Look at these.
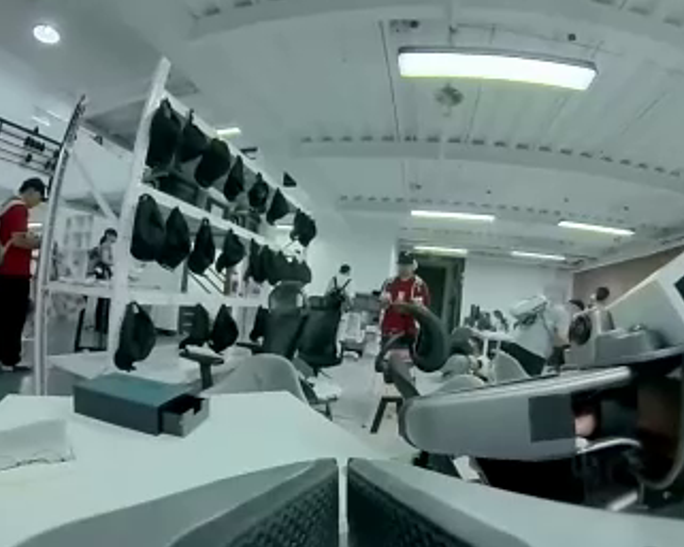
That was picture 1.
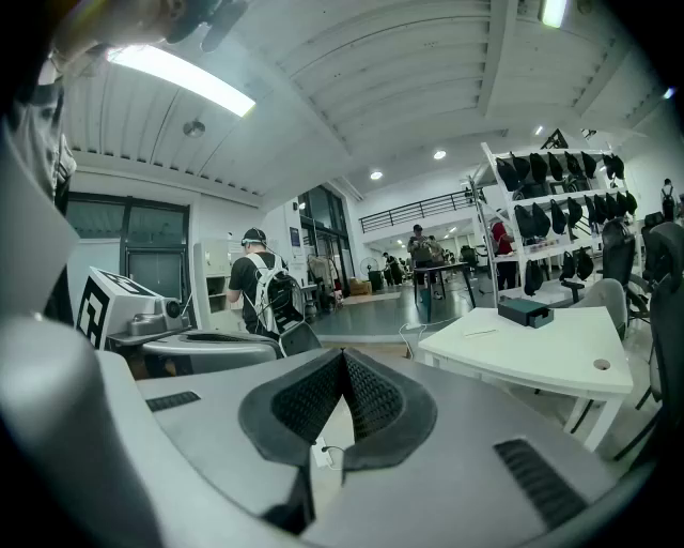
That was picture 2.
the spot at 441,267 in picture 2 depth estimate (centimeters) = 202
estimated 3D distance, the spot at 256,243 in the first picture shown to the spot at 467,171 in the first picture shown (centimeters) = 302
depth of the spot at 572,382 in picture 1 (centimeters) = 12
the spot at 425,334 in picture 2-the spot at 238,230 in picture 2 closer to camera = spot at 425,334 in picture 2
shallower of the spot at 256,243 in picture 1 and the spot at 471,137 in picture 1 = spot at 256,243 in picture 1
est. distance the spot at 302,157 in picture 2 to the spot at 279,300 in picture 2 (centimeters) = 204
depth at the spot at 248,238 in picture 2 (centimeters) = 122
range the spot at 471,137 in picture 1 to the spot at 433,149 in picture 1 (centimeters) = 44
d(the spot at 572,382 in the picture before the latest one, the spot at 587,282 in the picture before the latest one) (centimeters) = 591
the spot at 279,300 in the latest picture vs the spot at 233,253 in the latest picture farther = spot at 233,253 in the latest picture
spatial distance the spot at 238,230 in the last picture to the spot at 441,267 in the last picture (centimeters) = 323
